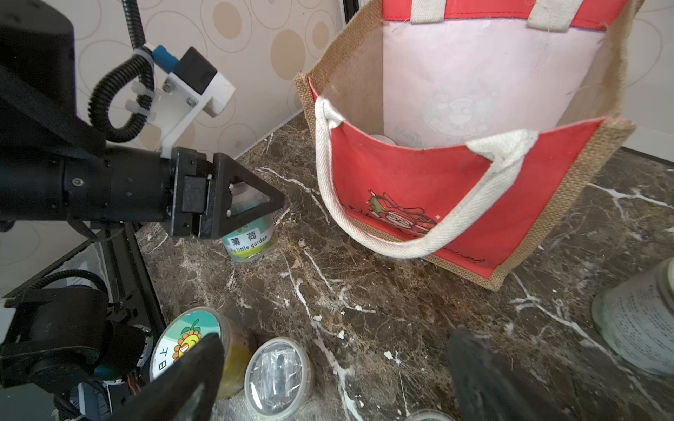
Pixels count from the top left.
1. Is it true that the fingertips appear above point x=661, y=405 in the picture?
yes
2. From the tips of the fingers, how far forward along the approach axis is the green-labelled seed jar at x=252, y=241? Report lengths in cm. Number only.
12.4
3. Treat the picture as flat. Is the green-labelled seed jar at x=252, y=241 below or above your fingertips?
above
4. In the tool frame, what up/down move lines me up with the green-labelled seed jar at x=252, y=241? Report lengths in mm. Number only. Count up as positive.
-37
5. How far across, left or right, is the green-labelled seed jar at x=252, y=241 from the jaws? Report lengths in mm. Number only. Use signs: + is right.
-80
